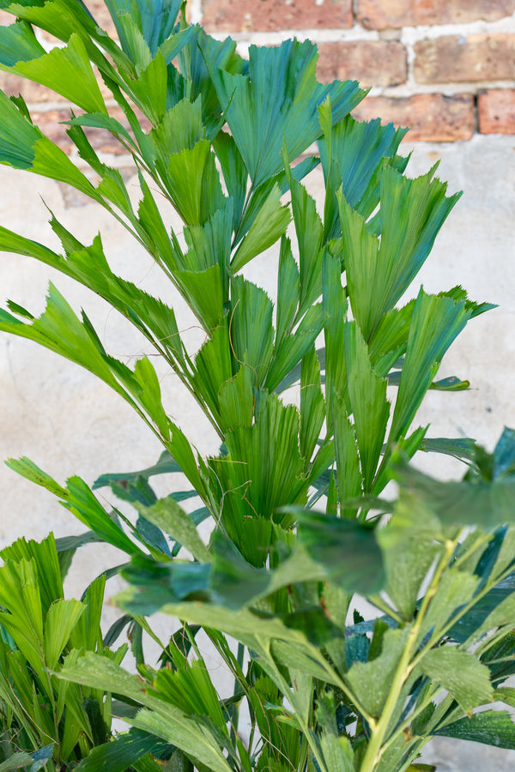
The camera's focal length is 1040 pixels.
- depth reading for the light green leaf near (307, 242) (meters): 1.2
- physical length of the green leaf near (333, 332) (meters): 0.2
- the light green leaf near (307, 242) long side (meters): 0.2
